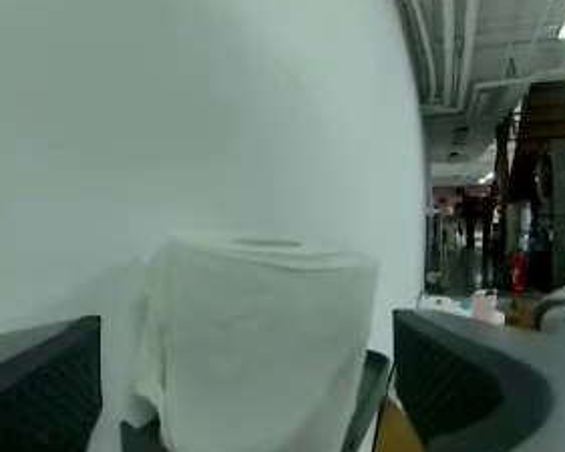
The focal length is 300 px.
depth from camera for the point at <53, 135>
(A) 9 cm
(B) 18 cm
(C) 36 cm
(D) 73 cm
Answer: A
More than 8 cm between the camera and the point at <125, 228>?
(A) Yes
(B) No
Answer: A
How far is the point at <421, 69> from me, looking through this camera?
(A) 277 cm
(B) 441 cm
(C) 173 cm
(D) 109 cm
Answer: A
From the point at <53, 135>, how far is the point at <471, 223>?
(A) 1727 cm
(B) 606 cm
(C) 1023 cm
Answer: B
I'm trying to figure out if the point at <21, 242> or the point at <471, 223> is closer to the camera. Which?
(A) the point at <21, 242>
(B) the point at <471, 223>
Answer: A
